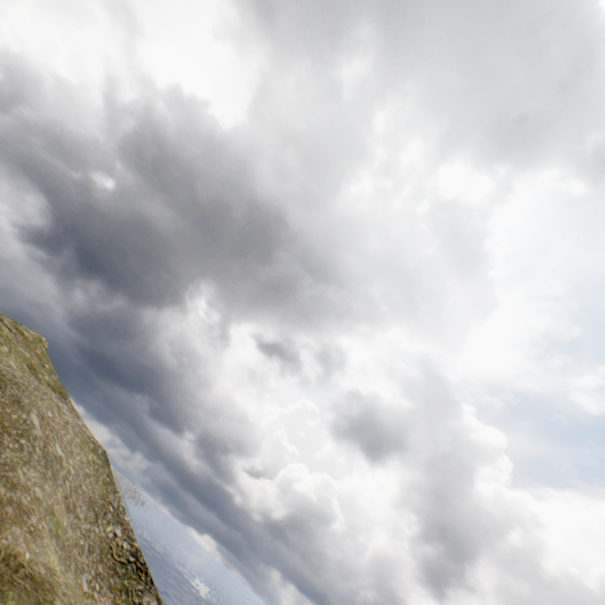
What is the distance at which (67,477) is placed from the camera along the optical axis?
30.8 metres

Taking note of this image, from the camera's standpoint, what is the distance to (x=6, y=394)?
2727 cm

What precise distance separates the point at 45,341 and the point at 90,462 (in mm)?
34222

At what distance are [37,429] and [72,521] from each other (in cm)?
935

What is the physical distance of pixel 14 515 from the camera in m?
19.4

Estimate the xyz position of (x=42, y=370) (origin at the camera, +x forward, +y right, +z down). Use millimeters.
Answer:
(48750, -41971, 10893)

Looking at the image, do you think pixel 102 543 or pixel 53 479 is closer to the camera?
pixel 53 479

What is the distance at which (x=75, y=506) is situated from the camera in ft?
99.3

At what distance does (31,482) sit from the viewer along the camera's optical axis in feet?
76.4

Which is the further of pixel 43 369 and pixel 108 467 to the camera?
pixel 43 369

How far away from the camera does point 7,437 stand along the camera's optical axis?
24125mm

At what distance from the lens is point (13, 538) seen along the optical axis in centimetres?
1773

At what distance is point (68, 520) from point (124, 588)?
10.6 meters

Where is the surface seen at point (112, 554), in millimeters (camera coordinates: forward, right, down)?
(32938, -20740, 27431)

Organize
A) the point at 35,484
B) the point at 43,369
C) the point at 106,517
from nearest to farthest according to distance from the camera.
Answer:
the point at 35,484 → the point at 106,517 → the point at 43,369

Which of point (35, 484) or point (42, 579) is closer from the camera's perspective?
point (42, 579)

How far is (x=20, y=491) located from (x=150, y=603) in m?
21.7

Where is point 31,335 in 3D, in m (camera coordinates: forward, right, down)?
(55.81, -49.97, 6.02)

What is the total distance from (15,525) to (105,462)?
27221 millimetres

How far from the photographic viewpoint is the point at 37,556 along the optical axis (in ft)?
61.0

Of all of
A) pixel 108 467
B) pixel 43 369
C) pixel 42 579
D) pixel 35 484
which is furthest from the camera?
pixel 43 369

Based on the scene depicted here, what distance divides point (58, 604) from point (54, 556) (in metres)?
4.84

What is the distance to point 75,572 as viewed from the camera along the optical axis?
83.3 ft
